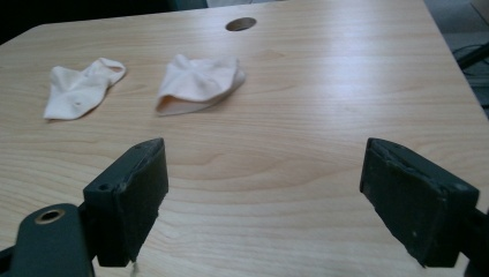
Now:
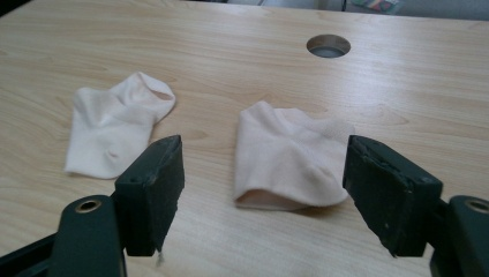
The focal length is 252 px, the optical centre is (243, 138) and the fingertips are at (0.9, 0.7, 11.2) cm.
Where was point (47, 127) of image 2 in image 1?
[32, 101]
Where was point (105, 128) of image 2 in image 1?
[73, 91]
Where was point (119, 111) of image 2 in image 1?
[83, 80]
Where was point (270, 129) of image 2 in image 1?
[181, 67]
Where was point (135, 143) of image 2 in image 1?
[94, 96]
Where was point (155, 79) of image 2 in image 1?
[112, 60]
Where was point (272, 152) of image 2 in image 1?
[179, 77]
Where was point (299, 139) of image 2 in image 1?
[199, 69]
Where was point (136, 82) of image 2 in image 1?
[98, 65]
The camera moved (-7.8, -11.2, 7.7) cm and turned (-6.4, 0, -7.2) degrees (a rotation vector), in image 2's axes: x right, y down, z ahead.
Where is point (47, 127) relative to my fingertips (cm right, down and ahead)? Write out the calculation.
Same point in image 1: (32, 101)
Lens distortion: small
Without the rotation = (32, 101) rotated by (6.4, 0, 7.2) degrees = (34, 44)
Shift in y = 44 - 127 = -83 px
Pixels from centre = 44 - 138 = -94 px
Depth = (focal length · move down - pixels from centre · move ahead) / shift = (252 · (-11.2) - (-94) · 7.7) / (-83) = (-2822.4 - (-723.8)) / (-83) = -2098.6 / (-83) = 25.3 cm
Right of the camera ≈ -20.0 cm
Down from the camera ≈ -1.1 cm
Offset = (right, down, depth) - fingertips = (-20.0, -1.1, 25.3) - (0.9, 0.7, 11.2) = (-20.9, -1.8, 14.1) cm
Between the fingers? no
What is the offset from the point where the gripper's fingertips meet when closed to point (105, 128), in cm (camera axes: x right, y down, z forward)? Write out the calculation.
Same point in image 1: (73, 91)
Lens distortion: small
Without the rotation = (73, 91) rotated by (6.4, 0, 7.2) degrees = (77, 39)
Shift in y = 39 - 128 = -89 px
Pixels from centre = 39 - 138 = -99 px
Depth = (focal length · move down - pixels from centre · move ahead) / shift = (252 · (-11.2) - (-99) · 7.7) / (-89) = (-2822.4 - (-762.3)) / (-89) = -2060.1 / (-89) = 23.1 cm
Right of the camera ≈ -12.8 cm
Down from the camera ≈ -0.9 cm
Offset = (right, down, depth) - fingertips = (-12.8, -0.9, 23.1) - (0.9, 0.7, 11.2) = (-13.7, -1.6, 11.9) cm
Between the fingers? no
